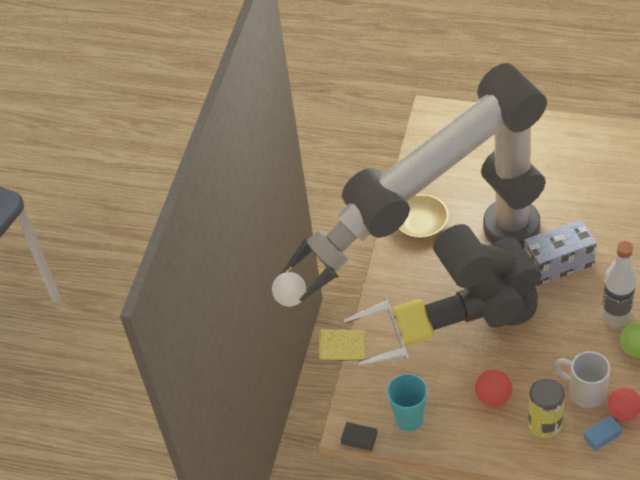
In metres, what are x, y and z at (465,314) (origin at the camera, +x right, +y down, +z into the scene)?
(0.287, 0.147, 2.762)

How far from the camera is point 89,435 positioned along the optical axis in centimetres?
389.2

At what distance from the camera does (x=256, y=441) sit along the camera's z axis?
140.13 inches

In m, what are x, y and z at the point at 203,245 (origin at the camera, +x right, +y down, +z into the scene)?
(-0.241, 0.011, 2.889)

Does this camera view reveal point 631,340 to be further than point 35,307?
No

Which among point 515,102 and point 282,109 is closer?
point 515,102

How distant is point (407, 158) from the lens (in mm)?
2693

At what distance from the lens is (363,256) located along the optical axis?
4.19 metres

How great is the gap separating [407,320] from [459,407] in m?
0.20

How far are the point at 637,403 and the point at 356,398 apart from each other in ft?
1.81

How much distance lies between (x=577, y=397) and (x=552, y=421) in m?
0.10

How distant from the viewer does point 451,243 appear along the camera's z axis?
268.0 centimetres

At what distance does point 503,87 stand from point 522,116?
0.07 metres

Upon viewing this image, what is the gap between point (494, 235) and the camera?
9.805ft

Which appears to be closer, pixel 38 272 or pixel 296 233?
pixel 296 233

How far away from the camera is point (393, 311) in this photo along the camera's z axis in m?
2.76

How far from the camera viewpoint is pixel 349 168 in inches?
173.45
